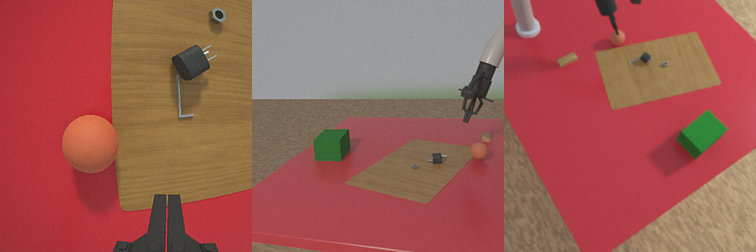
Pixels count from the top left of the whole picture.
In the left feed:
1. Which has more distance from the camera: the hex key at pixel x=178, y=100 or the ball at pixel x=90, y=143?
hex key
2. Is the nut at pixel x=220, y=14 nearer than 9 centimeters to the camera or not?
No
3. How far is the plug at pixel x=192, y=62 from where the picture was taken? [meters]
0.180
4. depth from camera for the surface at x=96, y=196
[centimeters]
23.0
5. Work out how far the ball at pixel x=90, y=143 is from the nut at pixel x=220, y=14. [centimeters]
21.8
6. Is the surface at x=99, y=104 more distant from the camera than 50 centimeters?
No
